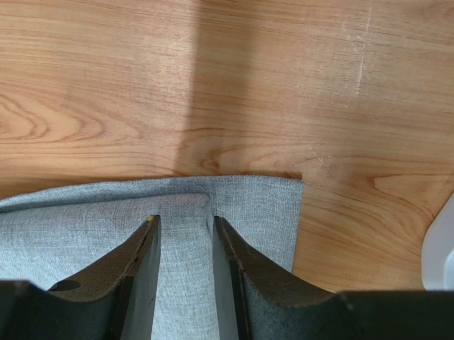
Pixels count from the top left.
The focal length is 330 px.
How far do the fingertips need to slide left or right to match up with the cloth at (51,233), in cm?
left by 7.4
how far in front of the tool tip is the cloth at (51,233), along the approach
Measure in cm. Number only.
1.1
